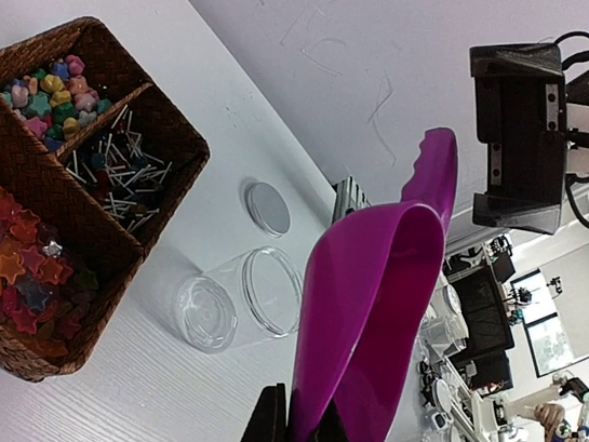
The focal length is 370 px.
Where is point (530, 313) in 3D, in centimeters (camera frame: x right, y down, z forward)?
(290.4, 116.5, 381.2)

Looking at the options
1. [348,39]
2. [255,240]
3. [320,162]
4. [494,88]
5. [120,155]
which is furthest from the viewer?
[320,162]

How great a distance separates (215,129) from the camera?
52.5 cm

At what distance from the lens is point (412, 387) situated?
701mm

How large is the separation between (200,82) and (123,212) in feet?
1.037

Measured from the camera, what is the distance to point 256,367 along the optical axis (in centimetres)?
39.6

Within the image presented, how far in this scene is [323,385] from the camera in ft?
0.253

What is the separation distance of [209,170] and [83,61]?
216mm

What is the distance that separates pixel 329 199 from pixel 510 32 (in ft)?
1.711

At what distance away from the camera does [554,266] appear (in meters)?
3.781

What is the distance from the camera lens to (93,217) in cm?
23.1

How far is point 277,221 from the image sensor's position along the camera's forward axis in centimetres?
54.4

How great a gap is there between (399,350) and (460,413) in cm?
95.1

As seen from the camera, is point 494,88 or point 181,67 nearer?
point 494,88

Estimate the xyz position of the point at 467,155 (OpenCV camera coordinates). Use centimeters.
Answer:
(38.7, -14.6, 75.3)

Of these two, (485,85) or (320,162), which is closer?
(485,85)

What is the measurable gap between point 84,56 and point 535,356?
493.5 cm

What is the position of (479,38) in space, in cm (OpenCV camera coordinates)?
(36.7, -35.9, 60.4)

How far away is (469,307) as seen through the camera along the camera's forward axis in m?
1.937

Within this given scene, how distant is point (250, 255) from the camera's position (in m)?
0.321

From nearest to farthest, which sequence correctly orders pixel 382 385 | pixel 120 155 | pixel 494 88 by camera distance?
pixel 382 385
pixel 494 88
pixel 120 155

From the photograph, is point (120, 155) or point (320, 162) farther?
point (320, 162)

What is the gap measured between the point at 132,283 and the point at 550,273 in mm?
4849
